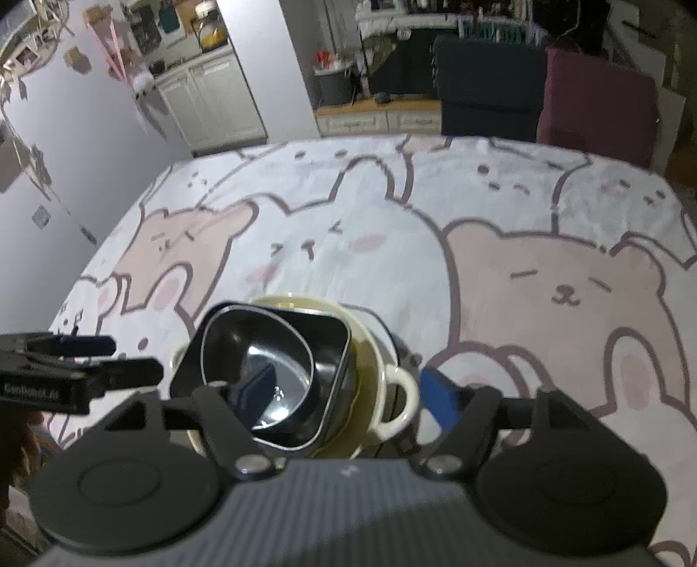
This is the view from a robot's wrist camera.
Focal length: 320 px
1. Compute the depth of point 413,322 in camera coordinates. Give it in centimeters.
32.6
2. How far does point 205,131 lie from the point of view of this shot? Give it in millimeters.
2319
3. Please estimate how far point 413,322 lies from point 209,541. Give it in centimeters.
30.4
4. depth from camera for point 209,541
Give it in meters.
0.035
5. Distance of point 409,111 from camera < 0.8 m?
no
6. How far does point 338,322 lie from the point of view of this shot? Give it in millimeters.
231
